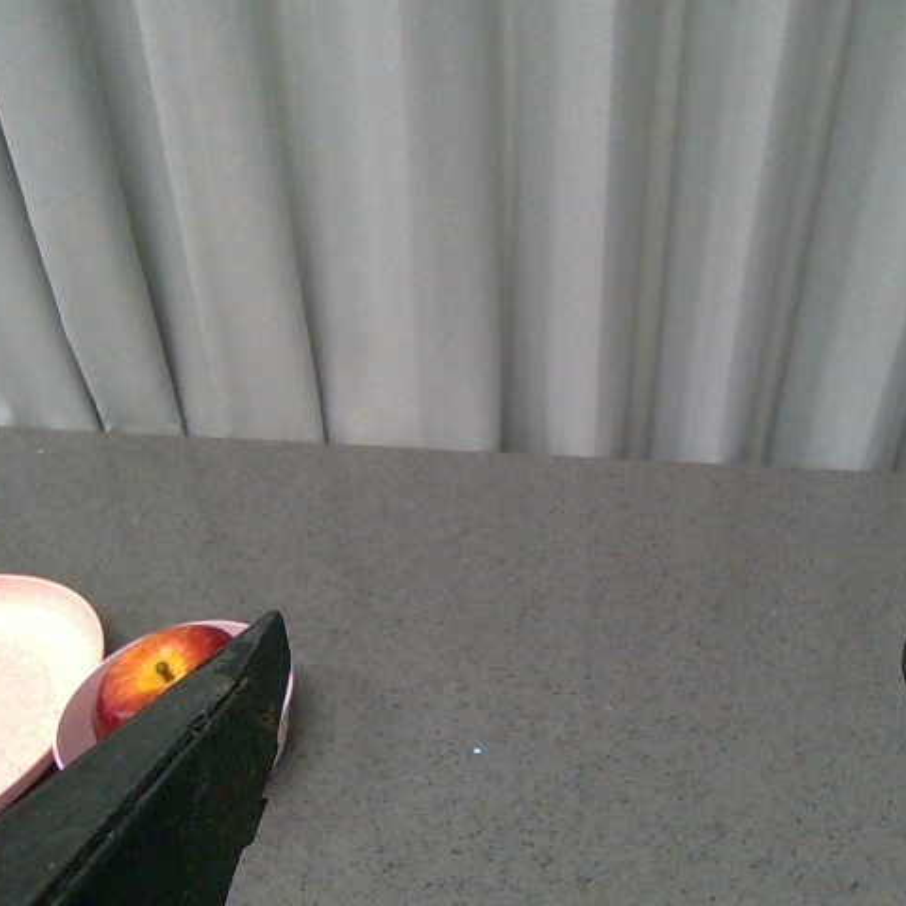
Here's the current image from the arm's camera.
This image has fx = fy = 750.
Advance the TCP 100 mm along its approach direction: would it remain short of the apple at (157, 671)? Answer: yes
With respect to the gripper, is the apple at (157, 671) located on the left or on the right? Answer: For the apple at (157, 671), it's left.
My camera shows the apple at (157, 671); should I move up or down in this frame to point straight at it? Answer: Down from the camera's view.
